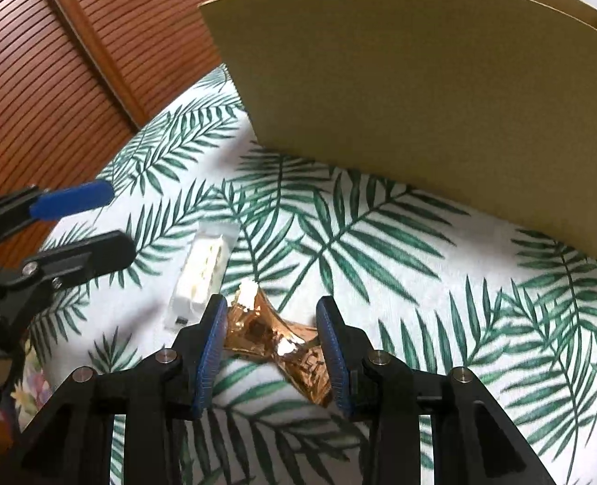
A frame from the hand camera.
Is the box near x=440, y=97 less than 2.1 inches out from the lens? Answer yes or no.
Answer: No
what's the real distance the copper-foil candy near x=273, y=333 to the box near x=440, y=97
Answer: 5.1 inches
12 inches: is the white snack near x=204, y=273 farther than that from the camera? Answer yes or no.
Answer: No
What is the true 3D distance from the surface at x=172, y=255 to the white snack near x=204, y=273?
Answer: 1.8 inches
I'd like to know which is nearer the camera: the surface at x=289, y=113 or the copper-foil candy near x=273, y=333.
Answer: The copper-foil candy near x=273, y=333
